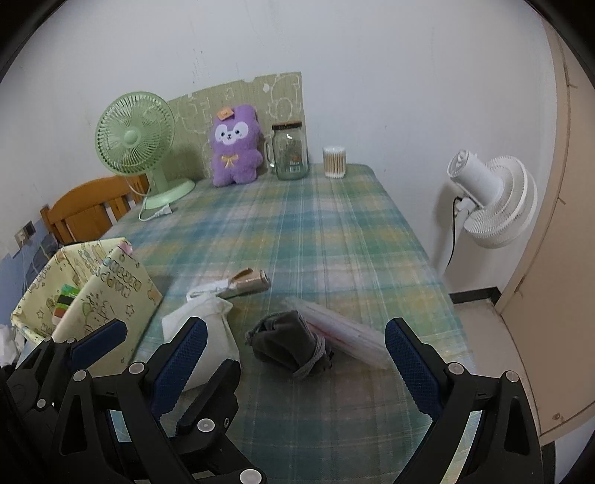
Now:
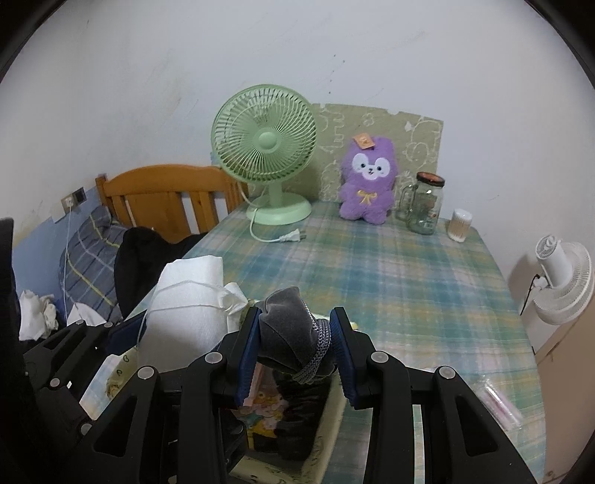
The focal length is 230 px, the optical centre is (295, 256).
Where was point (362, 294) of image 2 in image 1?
[202, 238]
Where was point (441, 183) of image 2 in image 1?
[298, 124]
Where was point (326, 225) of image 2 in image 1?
[200, 195]
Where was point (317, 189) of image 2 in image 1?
[200, 168]
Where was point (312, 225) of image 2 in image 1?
[188, 198]
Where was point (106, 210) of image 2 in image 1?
[52, 237]
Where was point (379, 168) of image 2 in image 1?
[237, 131]
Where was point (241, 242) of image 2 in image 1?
[130, 226]
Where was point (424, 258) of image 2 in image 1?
[283, 198]
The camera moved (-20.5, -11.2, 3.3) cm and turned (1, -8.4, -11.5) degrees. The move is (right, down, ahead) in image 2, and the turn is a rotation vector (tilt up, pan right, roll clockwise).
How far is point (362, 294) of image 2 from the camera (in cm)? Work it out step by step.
In image 1: (202, 238)
Lens distortion: too large to triangulate
Depth by eye ~ 35.8 cm
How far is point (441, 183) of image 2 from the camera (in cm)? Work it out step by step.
In image 1: (298, 124)
Lens distortion: too large to triangulate
Depth by eye ~ 42.4 cm
